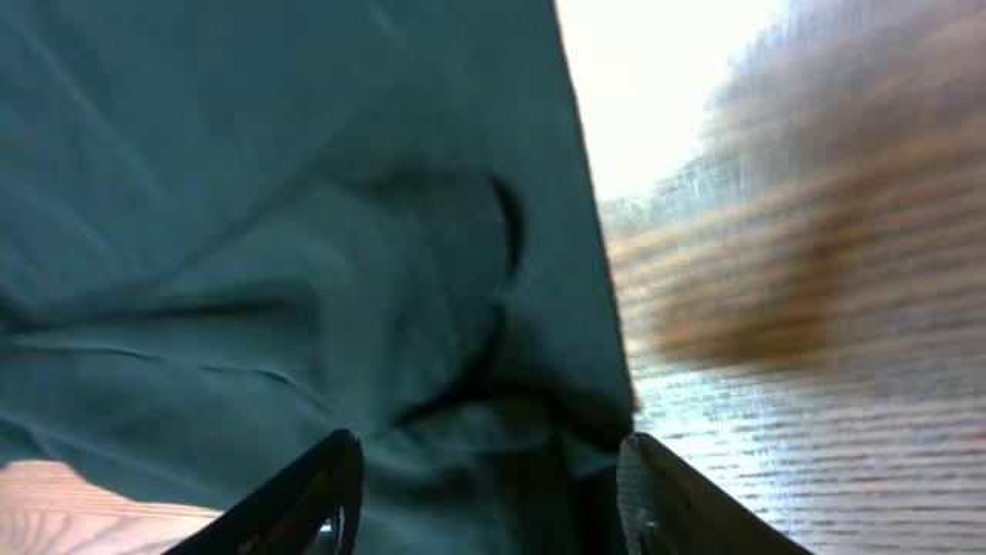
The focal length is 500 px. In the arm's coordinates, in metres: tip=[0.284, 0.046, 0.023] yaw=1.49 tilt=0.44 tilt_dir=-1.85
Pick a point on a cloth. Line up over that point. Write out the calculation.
Cloth: pixel (302, 262)
Where the gripper would land: (550, 368)
Error right in the image ≈ -0.084 m
Error up in the image ≈ 0.015 m
Image right, in the arm's axes = (cos(yaw), sin(yaw)) = (cos(1.49), sin(1.49)) = (0.081, 0.997)
Image up, in the arm's axes = (-sin(yaw), cos(yaw)) = (-0.997, 0.081)
Move = error right × image right + error up × image up = -0.084 × (0.081, 0.997) + 0.015 × (-0.997, 0.081) = (-0.022, -0.083) m
Target = tip + move = (0.284, 0.046) + (-0.022, -0.083) = (0.262, -0.037) m
Distance to move = √((-0.022)² + (-0.083)²) = 0.086 m
Lined up before moving (within 0.02 m)? 0.086 ≥ 0.02, so no
